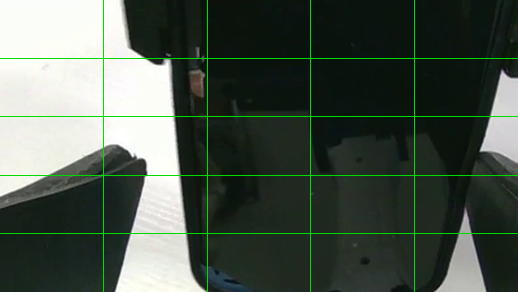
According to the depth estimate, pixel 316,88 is 127 millimeters from the camera.
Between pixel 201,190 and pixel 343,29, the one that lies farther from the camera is pixel 201,190.
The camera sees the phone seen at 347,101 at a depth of 129 millimeters.
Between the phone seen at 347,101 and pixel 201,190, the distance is 46 millimeters.
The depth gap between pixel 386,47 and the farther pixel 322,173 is 24 millimeters.
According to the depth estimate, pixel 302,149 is 139 millimeters from the camera.
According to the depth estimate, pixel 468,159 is 139 millimeters from the camera.
